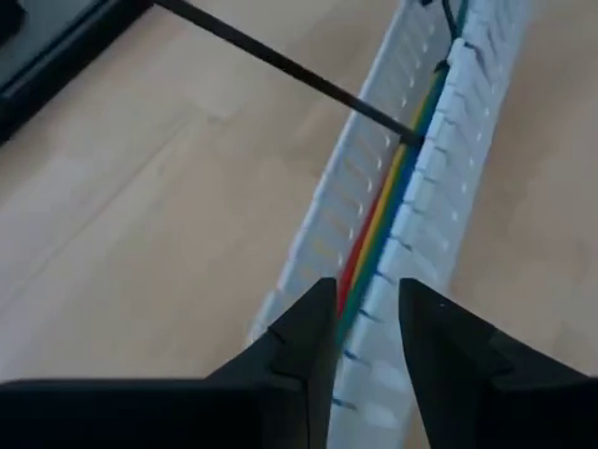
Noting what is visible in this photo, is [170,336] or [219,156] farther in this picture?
[219,156]

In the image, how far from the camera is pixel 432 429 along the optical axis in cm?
8.0

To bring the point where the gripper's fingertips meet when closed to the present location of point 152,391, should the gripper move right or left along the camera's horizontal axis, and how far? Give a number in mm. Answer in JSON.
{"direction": "left", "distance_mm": 33}

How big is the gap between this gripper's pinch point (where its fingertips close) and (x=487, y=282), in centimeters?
9.6

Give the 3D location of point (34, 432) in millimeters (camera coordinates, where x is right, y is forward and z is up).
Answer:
(-24, 38, -19)

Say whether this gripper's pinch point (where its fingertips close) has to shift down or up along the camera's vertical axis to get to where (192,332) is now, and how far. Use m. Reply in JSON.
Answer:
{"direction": "down", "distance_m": 0.033}

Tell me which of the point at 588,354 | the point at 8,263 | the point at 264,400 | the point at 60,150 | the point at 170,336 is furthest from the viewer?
the point at 60,150

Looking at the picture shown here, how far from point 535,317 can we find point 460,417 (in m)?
0.125

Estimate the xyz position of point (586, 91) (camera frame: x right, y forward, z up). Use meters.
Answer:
(0.158, 0.208, 0.073)

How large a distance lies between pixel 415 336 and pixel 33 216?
25.0cm

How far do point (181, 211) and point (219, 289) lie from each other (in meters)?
0.054

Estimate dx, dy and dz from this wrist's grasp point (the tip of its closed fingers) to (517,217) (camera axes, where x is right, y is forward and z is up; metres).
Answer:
(0.086, 0.079, 0.023)

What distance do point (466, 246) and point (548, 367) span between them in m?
0.135

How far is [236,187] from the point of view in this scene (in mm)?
233

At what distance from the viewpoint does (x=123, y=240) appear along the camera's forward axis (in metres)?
0.234

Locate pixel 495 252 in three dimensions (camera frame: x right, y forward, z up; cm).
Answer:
(9.3, 18.2, -1.3)

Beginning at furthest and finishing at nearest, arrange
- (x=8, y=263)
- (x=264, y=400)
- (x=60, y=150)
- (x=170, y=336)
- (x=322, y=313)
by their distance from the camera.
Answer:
1. (x=60, y=150)
2. (x=8, y=263)
3. (x=170, y=336)
4. (x=322, y=313)
5. (x=264, y=400)

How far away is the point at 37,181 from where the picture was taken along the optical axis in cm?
26.4

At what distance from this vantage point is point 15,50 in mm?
308

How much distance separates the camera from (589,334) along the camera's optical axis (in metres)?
0.159

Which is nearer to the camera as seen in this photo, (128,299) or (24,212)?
(128,299)

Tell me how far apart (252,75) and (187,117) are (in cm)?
5.0

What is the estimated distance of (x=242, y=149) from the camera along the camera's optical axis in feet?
0.798

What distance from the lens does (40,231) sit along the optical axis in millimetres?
248

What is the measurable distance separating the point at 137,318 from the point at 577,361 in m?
0.206

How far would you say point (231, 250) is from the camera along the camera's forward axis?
0.218 metres

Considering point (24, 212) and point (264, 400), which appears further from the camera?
point (24, 212)
